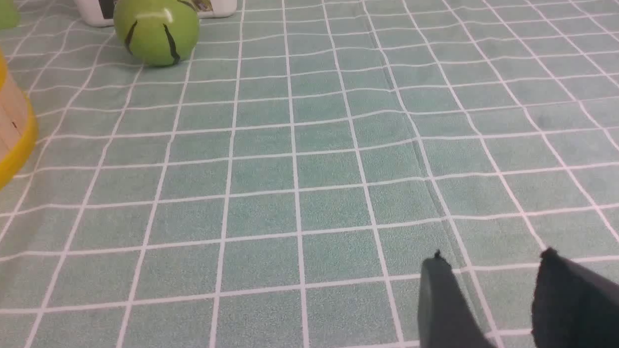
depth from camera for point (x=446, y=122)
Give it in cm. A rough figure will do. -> 36 centimeters
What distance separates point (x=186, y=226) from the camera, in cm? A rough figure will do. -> 29 centimeters
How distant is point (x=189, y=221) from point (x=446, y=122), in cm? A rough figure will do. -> 21 centimeters
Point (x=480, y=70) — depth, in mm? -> 421 millimeters
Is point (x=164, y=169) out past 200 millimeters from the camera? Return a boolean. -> true
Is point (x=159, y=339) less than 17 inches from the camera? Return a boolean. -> true
